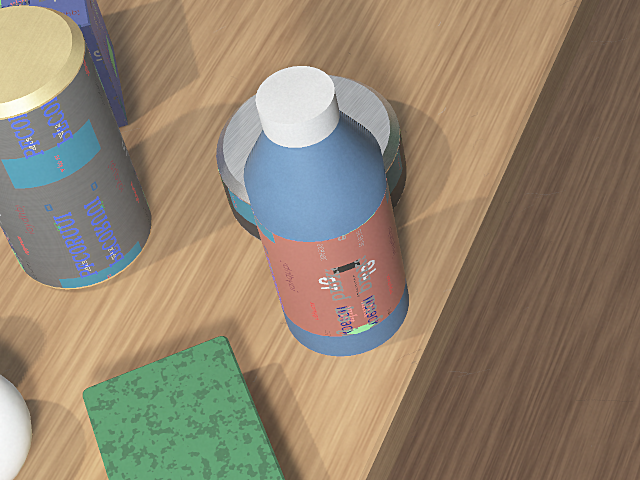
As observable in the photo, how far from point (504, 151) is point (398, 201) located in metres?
0.058

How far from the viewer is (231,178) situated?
0.681 metres

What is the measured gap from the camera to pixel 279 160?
57.5 cm

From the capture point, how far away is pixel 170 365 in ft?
2.050

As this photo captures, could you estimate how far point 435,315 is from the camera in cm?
65.9

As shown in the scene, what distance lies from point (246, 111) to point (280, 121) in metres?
0.147

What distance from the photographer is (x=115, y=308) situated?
2.259 ft

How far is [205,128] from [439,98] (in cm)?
11.6

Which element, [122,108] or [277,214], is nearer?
[277,214]

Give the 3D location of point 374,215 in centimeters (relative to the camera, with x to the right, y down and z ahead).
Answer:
(2.1, -1.0, 59.6)

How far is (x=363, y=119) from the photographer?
68.9cm

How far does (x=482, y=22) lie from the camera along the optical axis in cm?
76.7

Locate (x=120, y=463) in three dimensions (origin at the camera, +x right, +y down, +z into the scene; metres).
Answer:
(-0.079, 0.088, 0.599)

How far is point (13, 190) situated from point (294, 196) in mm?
136

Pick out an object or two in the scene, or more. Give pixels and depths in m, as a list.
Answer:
- can [63,157]: 0.632 m

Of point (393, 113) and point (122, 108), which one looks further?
point (122, 108)

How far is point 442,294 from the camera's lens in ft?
2.179

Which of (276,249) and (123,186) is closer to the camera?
(276,249)
